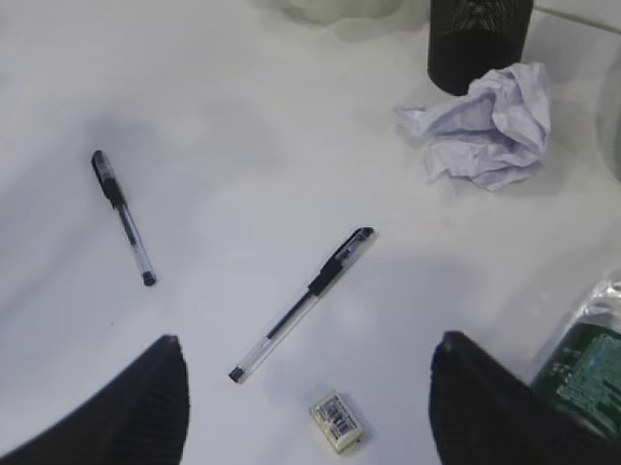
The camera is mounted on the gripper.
What left-right shift would put the TCP in line with the eraser? Tell me briefly.

Looks like 2.2 cm to the right.

Find how much the eraser is above or below the end effector axis, per the wrist camera. Tell me briefly.

Just 17.0 cm down.

